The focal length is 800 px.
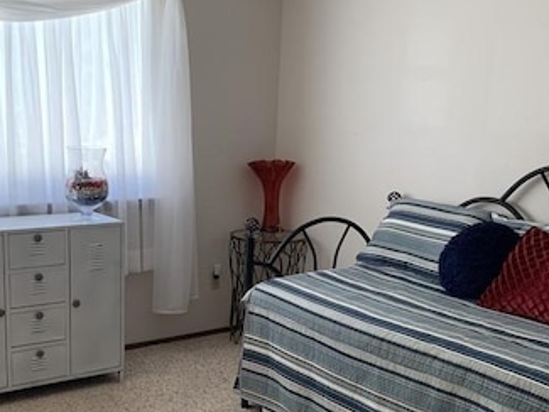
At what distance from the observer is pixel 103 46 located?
164 inches

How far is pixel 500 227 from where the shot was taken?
3.48m

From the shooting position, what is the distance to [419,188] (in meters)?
4.19

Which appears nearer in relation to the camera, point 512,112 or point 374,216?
point 512,112

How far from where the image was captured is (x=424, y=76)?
13.5ft

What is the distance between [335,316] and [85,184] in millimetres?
1451

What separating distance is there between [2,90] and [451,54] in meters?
2.20

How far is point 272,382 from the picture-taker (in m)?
3.53

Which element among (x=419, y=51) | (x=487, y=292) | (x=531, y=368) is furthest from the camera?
(x=419, y=51)

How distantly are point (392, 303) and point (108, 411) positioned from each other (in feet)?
4.58

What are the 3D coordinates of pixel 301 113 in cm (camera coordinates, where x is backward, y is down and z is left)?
(-485, -55, -16)

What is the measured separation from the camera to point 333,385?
3.23 meters

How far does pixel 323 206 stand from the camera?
4747mm

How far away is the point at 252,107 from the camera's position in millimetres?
4874

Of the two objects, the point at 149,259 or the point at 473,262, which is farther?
the point at 149,259

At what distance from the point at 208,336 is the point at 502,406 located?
8.25 feet

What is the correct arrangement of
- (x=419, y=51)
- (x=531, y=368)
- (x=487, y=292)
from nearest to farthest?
(x=531, y=368)
(x=487, y=292)
(x=419, y=51)

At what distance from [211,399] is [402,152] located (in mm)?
1622

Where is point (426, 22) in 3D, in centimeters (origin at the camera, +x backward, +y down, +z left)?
(-411, -91, -76)

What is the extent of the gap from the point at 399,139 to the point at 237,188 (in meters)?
1.09

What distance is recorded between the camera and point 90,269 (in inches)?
150

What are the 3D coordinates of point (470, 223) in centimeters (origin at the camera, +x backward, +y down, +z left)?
(-371, 8, -89)
